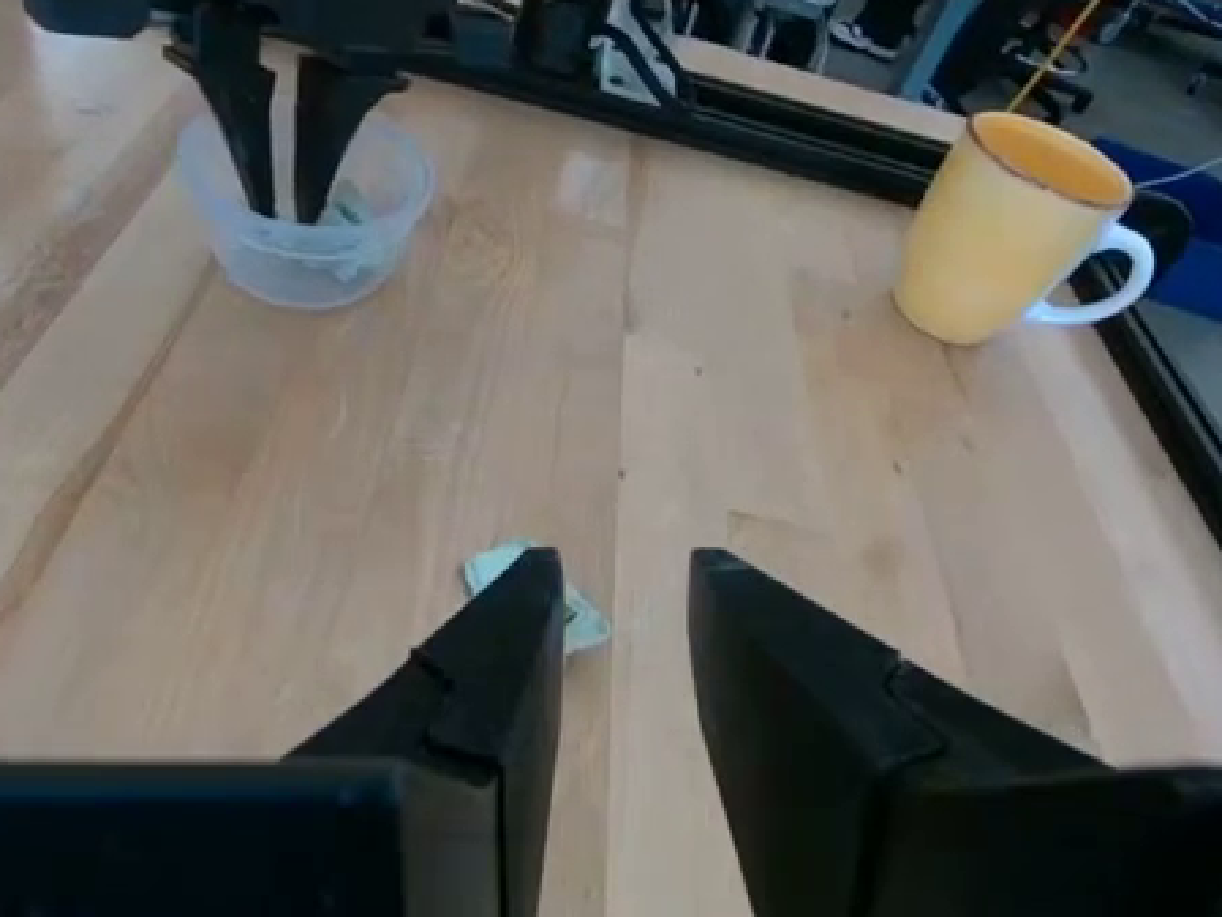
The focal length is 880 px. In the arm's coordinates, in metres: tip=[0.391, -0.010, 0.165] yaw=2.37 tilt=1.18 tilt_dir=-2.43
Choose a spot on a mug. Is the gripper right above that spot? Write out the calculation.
Mug: at (1030, 194)
Spot straight below the gripper: below the image
Error right in the image ~ 0.235 m
Error up in the image ~ 0.307 m
Image right, in the arm's axes = (cos(yaw), sin(yaw)) = (cos(2.37), sin(2.37)) = (-0.717, 0.697)
Image up, in the arm's axes = (-sin(yaw), cos(yaw)) = (-0.697, -0.717)
Move = error right * image right + error up * image up = 0.235 * (-0.717, 0.697) + 0.307 * (-0.697, -0.717) = (-0.382, -0.056) m
New position = tip + move = (0.391, -0.010) + (-0.382, -0.056) = (0.009, -0.066) m
Length of the move = sqrt((-0.382)**2 + (-0.056)**2) = 0.386 m
Lined up (within 0.02 m)? 0.386 >= 0.02, so no
